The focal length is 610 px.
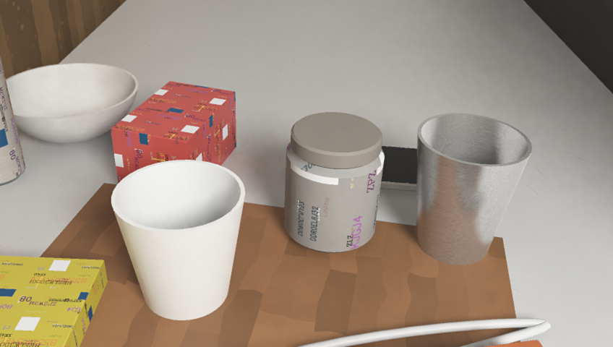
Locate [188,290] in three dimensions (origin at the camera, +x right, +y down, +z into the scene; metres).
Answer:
(-0.082, 0.081, 0.422)

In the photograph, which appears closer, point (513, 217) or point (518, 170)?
point (518, 170)

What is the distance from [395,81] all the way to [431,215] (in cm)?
39.0

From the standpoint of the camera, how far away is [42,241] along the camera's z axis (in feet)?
1.680

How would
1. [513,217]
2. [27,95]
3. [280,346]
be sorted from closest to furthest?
[280,346] < [513,217] < [27,95]

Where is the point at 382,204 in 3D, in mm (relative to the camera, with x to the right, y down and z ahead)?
(73, 30, 583)

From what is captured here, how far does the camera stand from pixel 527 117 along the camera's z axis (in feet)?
2.512

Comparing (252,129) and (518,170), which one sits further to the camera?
(252,129)

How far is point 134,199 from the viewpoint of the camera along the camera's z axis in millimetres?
443

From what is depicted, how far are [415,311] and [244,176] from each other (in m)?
0.236

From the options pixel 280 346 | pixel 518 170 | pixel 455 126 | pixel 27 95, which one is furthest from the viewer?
pixel 27 95

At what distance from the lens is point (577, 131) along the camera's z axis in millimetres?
737

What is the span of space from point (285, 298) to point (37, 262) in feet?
0.617

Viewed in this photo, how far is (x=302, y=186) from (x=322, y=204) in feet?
0.069

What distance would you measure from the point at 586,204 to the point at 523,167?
7.09 inches

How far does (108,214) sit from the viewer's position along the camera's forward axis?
21.62 inches

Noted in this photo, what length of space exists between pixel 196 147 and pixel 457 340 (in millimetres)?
282

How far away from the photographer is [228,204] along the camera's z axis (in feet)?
1.492

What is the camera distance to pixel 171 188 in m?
0.464

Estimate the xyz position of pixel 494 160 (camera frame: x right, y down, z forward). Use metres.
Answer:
(0.161, -0.011, 0.520)

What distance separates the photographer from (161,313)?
44.2 centimetres

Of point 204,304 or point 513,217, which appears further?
point 513,217

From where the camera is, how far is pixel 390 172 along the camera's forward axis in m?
0.619
